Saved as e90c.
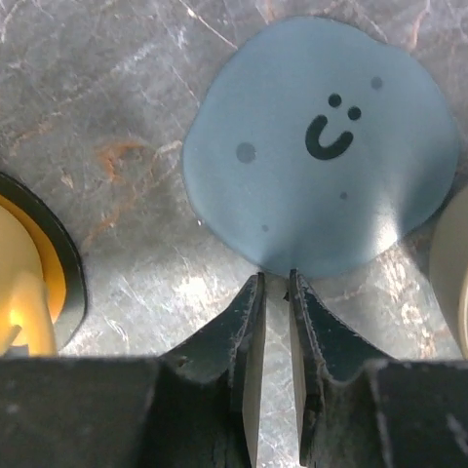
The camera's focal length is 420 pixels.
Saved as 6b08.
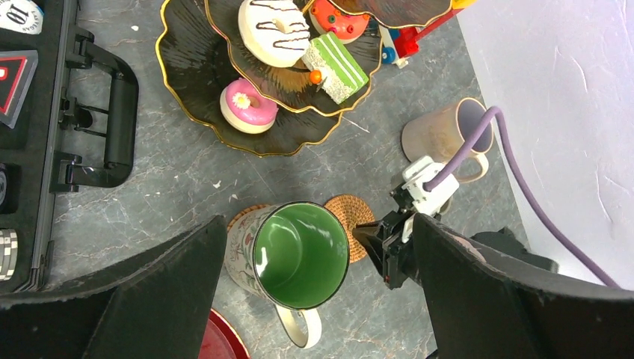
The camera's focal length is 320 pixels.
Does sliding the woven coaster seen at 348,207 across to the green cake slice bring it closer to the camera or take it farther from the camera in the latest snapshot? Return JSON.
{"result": "closer"}
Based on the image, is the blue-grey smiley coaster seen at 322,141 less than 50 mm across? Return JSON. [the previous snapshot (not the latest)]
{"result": false}
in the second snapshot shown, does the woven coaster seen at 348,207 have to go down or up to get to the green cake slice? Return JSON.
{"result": "up"}
